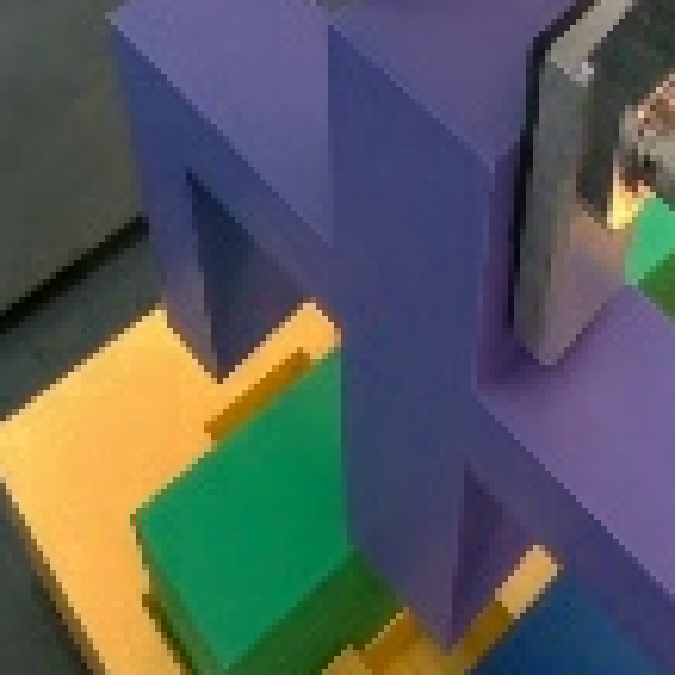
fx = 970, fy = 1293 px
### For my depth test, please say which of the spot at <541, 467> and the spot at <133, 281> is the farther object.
That's the spot at <133, 281>.

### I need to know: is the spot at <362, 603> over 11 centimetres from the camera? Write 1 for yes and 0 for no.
1

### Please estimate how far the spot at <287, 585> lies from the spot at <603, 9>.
approx 12.4 centimetres

